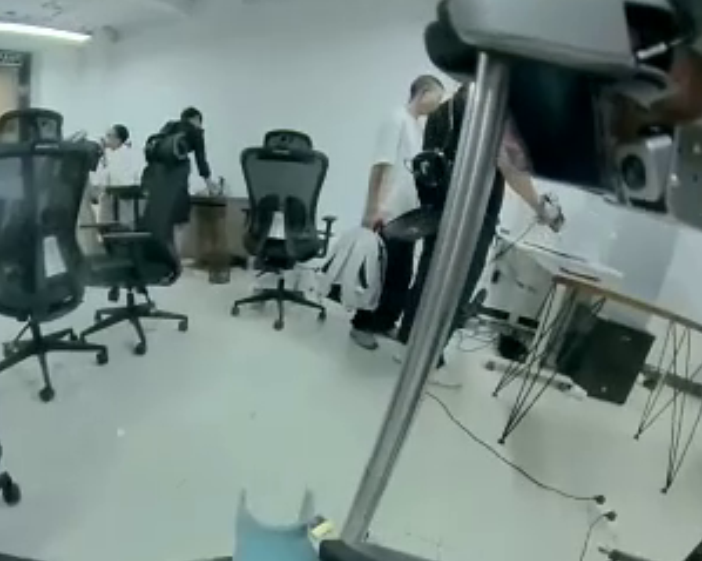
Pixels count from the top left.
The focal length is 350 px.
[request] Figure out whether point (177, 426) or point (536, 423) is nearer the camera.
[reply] point (177, 426)
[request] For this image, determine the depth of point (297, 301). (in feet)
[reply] 8 feet
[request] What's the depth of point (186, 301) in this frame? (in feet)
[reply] 8 feet
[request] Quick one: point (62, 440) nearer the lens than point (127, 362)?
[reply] yes
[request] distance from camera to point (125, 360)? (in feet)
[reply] 5 feet
